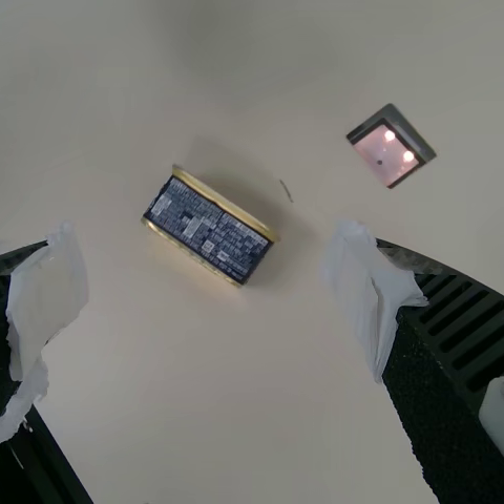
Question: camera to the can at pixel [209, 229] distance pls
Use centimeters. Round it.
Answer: Estimated at 30 cm.

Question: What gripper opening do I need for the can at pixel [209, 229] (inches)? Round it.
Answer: Roughly 2 in.

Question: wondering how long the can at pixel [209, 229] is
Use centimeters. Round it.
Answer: Around 9 cm, longest side.

